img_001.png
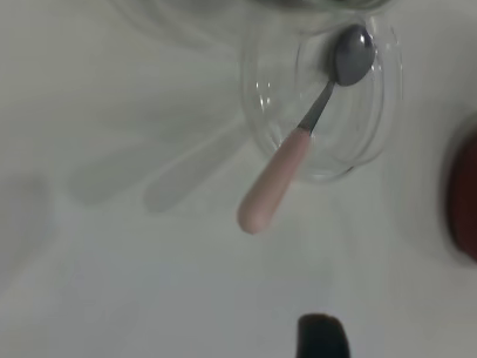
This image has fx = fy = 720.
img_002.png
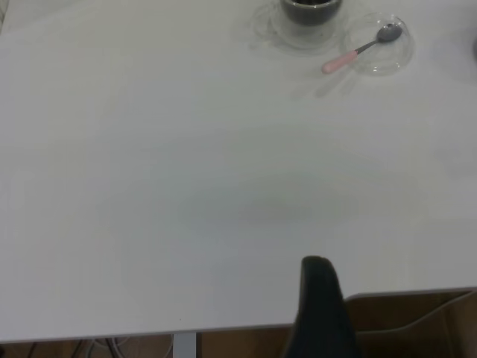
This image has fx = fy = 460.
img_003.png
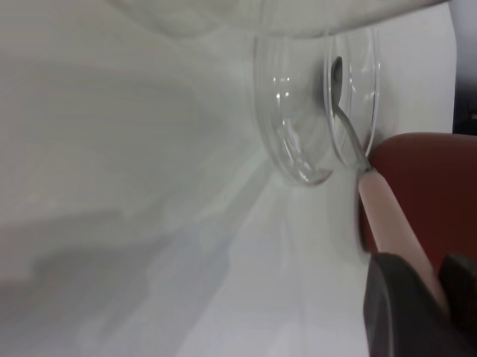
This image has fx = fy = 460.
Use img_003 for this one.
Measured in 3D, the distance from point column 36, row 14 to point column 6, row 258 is 5.0 cm.
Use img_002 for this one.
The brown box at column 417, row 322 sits 115.1 cm from the camera.
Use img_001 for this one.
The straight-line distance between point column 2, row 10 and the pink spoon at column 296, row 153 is 11.5 cm.
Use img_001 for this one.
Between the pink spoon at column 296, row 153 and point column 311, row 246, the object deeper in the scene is point column 311, row 246.
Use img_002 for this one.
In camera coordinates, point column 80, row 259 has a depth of 49.3 cm.
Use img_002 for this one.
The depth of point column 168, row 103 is 57.2 cm.
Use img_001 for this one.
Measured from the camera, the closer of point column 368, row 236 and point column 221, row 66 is point column 221, row 66.
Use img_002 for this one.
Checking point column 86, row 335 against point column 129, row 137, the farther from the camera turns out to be point column 129, row 137.
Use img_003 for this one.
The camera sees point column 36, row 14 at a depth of 9.4 cm.
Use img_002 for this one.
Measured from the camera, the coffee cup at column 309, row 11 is 52.9 cm away.
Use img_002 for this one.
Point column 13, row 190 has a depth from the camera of 53.5 cm.
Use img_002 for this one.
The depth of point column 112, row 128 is 56.2 cm.
